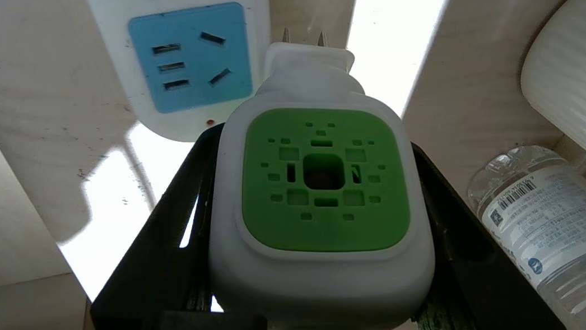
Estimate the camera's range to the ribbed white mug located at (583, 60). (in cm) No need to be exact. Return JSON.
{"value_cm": 16}
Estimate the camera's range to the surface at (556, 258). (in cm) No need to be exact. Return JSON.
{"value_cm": 22}
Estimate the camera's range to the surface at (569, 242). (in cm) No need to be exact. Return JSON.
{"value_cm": 22}
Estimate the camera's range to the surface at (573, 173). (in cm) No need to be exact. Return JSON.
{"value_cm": 24}
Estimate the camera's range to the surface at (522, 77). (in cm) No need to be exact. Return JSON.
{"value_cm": 20}
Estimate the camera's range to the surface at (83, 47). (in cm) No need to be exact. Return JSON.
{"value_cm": 14}
